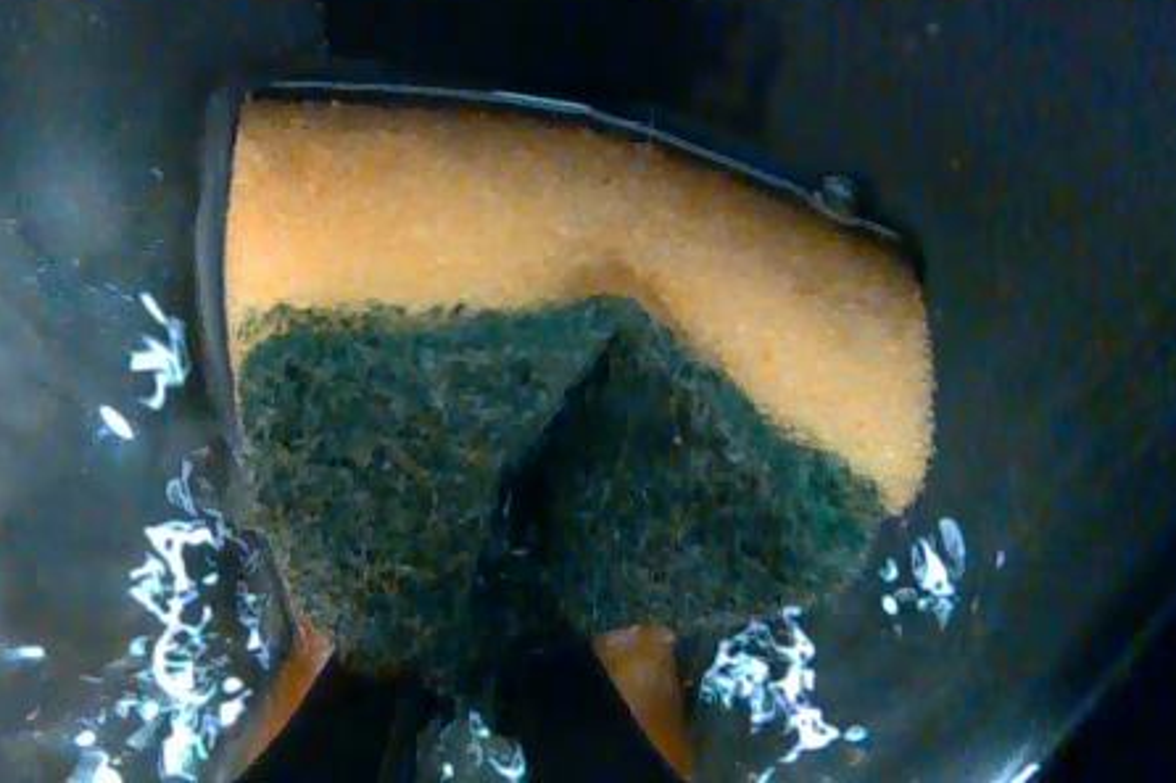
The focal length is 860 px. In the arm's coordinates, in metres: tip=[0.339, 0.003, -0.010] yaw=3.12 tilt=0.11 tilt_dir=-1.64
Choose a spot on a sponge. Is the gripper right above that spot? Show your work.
Sponge: at (544, 317)
Spot straight below the gripper: (455, 613)
Gap right in the image: about 0.007 m
Gap up in the image: about 0.039 m
Image right, in the arm's axes = (cos(yaw), sin(yaw)) = (cos(3.12), sin(3.12)) = (-1.000, 0.022)
Image up, in the arm's axes = (-sin(yaw), cos(yaw)) = (-0.022, -1.000)
Move = gap right * image right + gap up * image up = 0.007 * (-1.000, 0.022) + 0.039 * (-0.022, -1.000) = (-0.008, -0.039) m
New position = tip + move = (0.339, 0.003) + (-0.008, -0.039) = (0.331, -0.036) m
Length of the move = sqrt((-0.008)^2 + (-0.039)^2) = 0.040 m
Lined up (within 0.02 m)? 0.040 >= 0.02, so no
